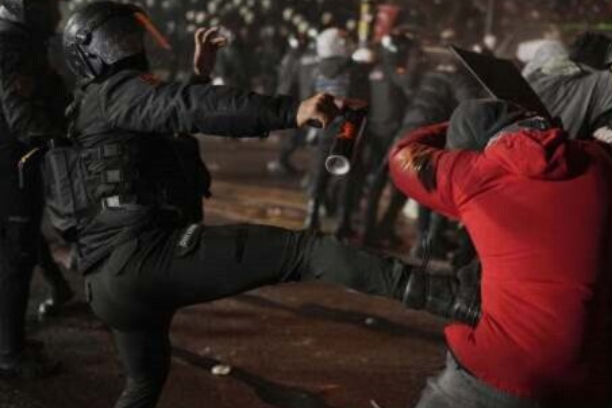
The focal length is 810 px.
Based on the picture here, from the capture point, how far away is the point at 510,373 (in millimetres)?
2162

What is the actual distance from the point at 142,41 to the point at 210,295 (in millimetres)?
1089

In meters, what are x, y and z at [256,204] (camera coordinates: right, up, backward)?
(-0.62, -0.01, -10.09)

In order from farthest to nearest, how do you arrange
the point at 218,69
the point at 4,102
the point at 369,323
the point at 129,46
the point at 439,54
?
the point at 218,69
the point at 439,54
the point at 369,323
the point at 4,102
the point at 129,46

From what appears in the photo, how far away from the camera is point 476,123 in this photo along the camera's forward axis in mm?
2435

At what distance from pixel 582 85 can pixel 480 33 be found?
79.7 ft

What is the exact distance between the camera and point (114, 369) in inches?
198

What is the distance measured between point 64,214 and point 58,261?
435 cm

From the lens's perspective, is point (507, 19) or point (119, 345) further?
point (507, 19)

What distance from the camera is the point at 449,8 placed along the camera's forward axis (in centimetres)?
2889

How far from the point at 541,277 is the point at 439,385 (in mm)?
496

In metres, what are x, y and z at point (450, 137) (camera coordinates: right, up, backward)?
(0.45, 0.21, -2.53)

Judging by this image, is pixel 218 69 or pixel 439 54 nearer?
pixel 439 54

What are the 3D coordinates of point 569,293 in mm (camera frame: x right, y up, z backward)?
(686, -234, -2091)

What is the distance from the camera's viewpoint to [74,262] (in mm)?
7077

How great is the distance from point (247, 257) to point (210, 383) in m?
2.12

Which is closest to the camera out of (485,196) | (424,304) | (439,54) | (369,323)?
(485,196)

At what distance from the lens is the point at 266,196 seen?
10.7 m

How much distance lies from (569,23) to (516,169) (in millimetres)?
24211

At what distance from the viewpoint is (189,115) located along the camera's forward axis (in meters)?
2.87

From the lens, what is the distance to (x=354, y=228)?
9.22m

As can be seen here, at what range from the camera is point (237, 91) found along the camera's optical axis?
2.91 metres

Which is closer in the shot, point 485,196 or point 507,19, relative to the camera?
point 485,196
